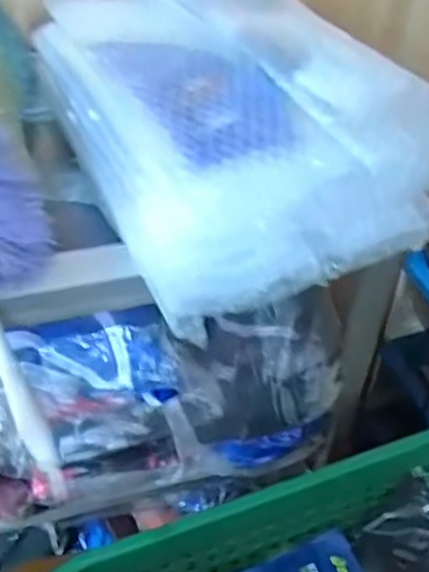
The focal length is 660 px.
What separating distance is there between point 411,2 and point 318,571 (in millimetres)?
676

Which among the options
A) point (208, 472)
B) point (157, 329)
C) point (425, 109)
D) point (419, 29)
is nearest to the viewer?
point (425, 109)

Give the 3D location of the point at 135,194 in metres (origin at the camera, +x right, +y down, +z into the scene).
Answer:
(-0.059, -0.069, 0.515)

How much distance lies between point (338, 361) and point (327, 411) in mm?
62

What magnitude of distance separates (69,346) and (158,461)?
0.24 meters

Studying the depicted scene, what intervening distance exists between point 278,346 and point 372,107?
28.2cm

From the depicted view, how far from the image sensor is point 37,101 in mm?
702

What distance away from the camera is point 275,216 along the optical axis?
47.3cm

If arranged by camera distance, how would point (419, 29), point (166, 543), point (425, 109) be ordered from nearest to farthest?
point (425, 109) → point (166, 543) → point (419, 29)

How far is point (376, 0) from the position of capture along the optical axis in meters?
0.80

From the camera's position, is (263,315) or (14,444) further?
(263,315)

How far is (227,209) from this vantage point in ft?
1.54

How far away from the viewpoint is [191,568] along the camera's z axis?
691 millimetres

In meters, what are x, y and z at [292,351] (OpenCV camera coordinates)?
(0.083, 0.070, 0.693)

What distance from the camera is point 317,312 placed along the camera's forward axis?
27.18 inches

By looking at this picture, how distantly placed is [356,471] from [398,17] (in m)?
0.55

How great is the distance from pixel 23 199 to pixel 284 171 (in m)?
0.20

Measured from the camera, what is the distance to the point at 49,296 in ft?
1.65

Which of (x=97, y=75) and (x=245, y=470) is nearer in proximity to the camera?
(x=97, y=75)

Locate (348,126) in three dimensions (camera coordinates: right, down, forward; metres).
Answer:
(0.098, -0.116, 0.488)

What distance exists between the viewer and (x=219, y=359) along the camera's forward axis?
2.196 feet

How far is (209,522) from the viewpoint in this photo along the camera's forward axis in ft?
2.21

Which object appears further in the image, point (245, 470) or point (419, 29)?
point (419, 29)
